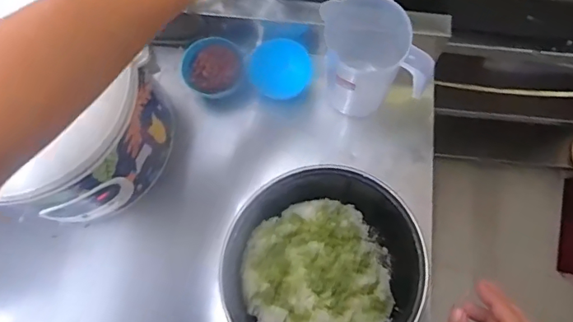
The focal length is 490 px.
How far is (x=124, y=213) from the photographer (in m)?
0.744

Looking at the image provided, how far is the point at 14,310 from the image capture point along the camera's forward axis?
2.333 ft

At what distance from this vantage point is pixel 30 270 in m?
0.712

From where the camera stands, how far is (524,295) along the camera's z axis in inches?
60.81

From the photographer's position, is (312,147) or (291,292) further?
(312,147)

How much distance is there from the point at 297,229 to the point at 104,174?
253 millimetres

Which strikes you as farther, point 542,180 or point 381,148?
point 542,180

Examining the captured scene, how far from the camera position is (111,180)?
586 mm

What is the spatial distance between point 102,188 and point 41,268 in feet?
0.739

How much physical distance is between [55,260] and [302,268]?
35.6cm

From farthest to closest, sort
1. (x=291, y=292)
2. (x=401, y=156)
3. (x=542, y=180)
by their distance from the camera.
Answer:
(x=542, y=180) > (x=401, y=156) > (x=291, y=292)

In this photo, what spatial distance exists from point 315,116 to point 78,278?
431 millimetres

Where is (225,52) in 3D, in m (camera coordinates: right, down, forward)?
(-0.087, -0.159, 0.715)

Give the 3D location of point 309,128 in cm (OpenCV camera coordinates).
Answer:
(4.0, -5.5, 79.2)

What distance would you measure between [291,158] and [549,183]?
1.185m

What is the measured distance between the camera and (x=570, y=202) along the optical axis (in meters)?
1.574

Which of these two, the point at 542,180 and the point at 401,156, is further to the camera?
the point at 542,180

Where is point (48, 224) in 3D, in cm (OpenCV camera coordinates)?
(-33.3, 8.8, 71.5)

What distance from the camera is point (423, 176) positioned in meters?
0.710

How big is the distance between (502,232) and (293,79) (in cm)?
116.7

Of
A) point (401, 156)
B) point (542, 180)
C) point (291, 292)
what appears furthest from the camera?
point (542, 180)

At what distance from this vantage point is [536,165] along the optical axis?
5.132 ft

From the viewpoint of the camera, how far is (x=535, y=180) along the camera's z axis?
1568 millimetres
